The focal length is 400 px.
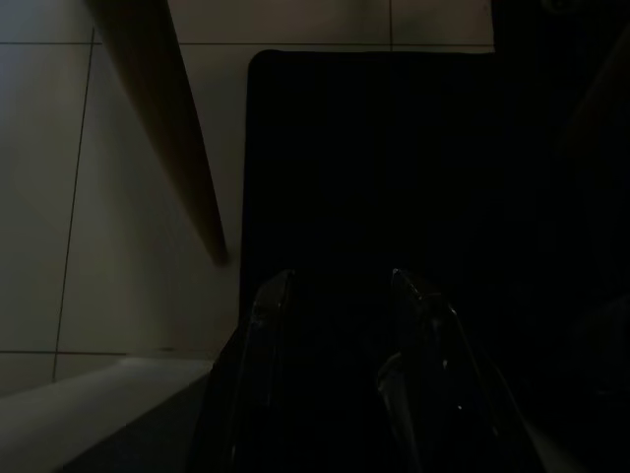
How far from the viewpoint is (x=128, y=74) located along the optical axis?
11.85 inches

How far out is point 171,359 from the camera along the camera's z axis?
0.666 m

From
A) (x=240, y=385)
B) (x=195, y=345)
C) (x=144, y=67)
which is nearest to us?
(x=240, y=385)

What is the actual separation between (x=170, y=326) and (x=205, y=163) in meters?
0.387

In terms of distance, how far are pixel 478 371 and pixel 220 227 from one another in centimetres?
55.4

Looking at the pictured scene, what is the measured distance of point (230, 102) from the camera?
30.74 inches

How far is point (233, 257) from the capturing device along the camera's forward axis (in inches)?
28.46

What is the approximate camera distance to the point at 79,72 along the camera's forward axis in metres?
0.811

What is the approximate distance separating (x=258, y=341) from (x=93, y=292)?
764 millimetres

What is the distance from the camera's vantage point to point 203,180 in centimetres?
45.4

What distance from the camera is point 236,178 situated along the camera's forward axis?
0.749 metres

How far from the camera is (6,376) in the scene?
2.300 ft

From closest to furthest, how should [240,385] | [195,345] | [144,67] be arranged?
1. [240,385]
2. [144,67]
3. [195,345]

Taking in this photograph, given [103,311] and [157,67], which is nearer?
[157,67]

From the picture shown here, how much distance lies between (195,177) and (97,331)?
0.443m

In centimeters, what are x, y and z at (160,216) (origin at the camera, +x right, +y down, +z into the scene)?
(-29.4, -3.9, 74.5)

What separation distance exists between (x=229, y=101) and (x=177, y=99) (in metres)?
0.473

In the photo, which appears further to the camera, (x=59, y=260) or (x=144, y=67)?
(x=59, y=260)

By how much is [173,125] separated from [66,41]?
68.4cm

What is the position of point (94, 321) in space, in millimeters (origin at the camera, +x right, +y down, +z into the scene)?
(-402, 152, 716)

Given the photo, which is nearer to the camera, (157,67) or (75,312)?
(157,67)

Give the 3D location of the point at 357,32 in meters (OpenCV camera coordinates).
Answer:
(0.079, -0.416, 0.809)

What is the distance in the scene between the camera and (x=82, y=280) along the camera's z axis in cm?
72.8
